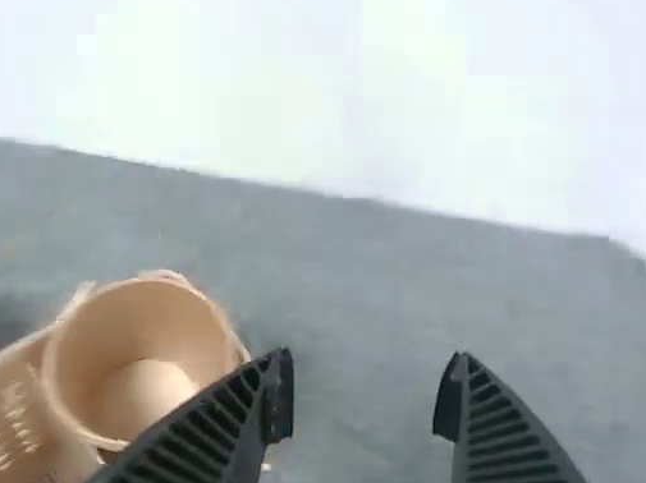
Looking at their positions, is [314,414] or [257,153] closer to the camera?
[314,414]

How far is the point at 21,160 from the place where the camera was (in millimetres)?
543

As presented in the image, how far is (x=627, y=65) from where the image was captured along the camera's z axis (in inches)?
20.29

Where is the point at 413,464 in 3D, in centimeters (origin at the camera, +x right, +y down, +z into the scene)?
(6.4, 15.7, 40.7)

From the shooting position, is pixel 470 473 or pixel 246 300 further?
pixel 246 300

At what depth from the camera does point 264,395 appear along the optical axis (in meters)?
0.117

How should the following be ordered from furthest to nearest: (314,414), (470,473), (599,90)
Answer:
(599,90) → (314,414) → (470,473)

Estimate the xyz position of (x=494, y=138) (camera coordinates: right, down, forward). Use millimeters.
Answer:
(169, -102, 580)

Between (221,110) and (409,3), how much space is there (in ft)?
0.676

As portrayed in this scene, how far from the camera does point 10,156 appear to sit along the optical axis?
0.545 meters

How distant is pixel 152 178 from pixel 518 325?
0.358 meters

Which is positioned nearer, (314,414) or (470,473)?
(470,473)

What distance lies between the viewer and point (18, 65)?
1.814 feet

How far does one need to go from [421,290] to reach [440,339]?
4.9 centimetres

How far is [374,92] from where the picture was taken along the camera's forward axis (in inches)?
21.83

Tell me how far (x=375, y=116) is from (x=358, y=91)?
0.106 feet

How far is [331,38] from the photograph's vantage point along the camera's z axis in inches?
20.44

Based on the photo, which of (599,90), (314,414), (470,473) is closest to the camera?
(470,473)

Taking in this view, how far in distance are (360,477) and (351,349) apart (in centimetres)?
9.7

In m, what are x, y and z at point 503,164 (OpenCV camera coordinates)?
(0.185, -0.079, 0.601)

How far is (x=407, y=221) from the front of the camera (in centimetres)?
55.7

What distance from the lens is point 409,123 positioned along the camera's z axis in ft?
1.885

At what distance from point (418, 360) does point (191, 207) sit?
0.794 feet
